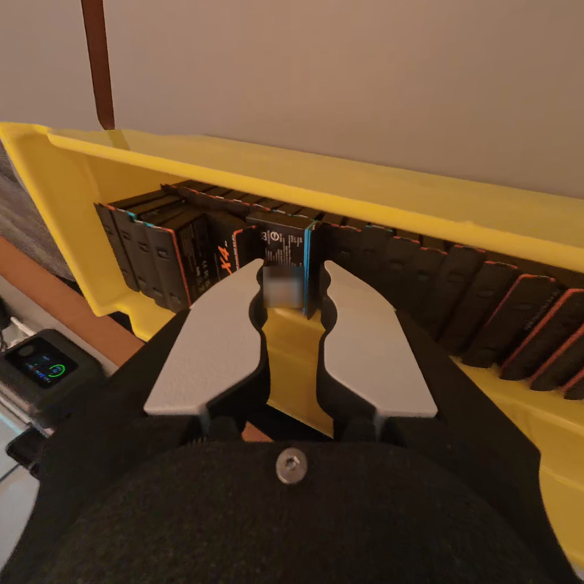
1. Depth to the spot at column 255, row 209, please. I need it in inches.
5.7 inches.
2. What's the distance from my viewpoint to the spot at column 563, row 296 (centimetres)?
10.4 centimetres.
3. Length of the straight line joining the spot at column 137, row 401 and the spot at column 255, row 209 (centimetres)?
10.9 centimetres.
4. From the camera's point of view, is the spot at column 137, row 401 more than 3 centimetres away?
Yep.
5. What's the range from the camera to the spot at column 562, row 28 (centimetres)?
9.2 centimetres.
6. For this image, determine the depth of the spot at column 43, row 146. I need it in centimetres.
11.6 centimetres.
